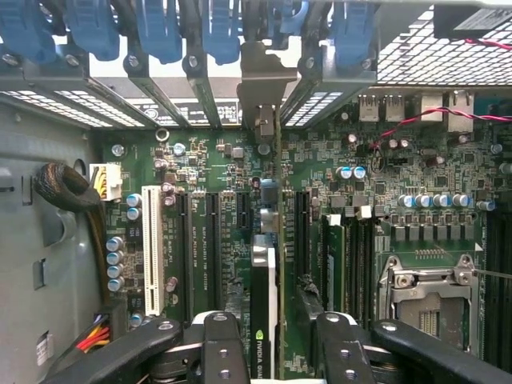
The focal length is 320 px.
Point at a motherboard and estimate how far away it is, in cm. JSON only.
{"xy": [382, 214], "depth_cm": 21.2}
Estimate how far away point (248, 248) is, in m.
0.22
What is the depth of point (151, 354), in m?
0.09
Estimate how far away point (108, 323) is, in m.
0.20
